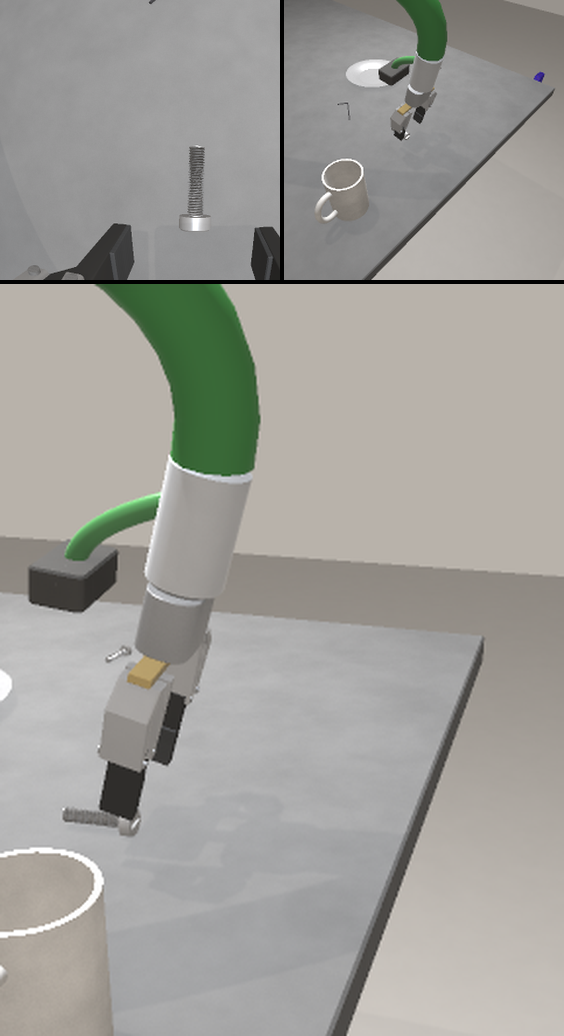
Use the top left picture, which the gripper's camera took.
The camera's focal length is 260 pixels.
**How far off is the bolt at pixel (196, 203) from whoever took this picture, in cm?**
About 14.2 cm

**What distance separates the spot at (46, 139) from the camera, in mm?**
About 179 mm

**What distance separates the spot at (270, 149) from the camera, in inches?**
About 6.0 in

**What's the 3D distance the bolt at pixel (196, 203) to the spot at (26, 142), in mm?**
About 129 mm

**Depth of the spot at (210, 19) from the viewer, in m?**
About 0.175 m

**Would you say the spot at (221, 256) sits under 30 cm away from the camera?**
Yes

